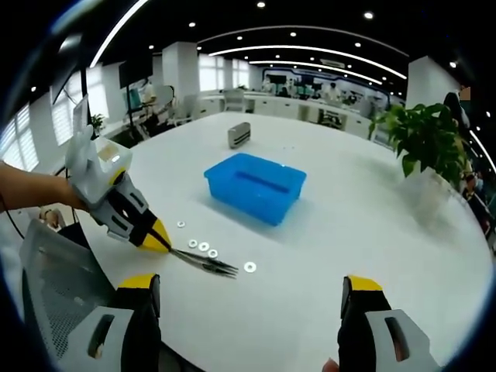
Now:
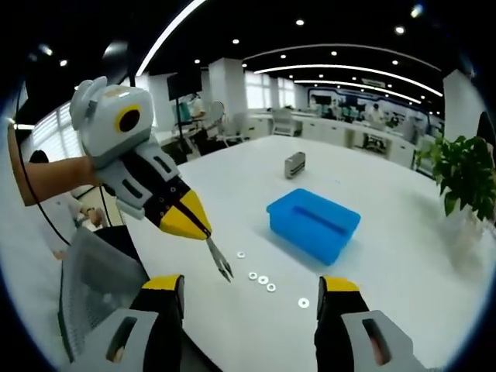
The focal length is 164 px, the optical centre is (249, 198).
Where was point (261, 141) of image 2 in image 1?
[209, 118]
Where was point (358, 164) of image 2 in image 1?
[308, 133]
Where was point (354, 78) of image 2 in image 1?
[312, 59]
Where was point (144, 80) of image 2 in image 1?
[97, 71]
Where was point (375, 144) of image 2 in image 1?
[330, 120]
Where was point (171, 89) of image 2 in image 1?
[122, 77]
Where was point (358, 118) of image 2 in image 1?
[314, 96]
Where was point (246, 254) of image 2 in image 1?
[185, 223]
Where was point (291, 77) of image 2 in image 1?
[246, 58]
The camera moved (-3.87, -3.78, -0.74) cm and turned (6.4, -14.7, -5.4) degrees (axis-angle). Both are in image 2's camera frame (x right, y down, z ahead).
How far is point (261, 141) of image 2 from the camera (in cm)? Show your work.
In image 1: (209, 118)
Lens distortion: too large to triangulate
Depth ≈ 104.3 cm
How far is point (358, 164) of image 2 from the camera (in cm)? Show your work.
In image 1: (308, 133)
Lens distortion: too large to triangulate
Depth ≈ 64.8 cm
